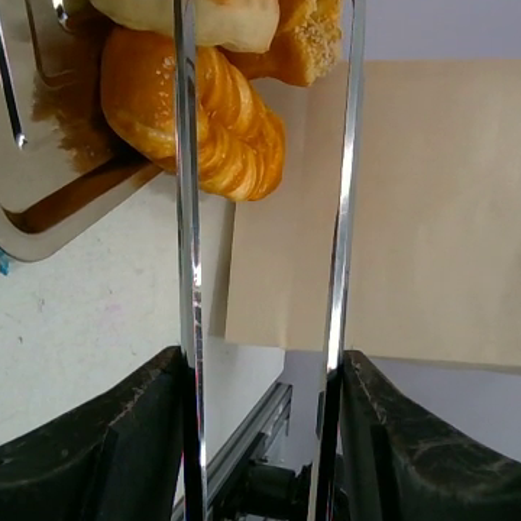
Relative to my gripper, is the bread near x=243, y=116 on the left or the right? Left.
To center the gripper on the tray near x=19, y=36, go left or right? Left.
Looking down the gripper's axis, how far ahead of the tips is the bread near x=243, y=116? 26.6 cm.
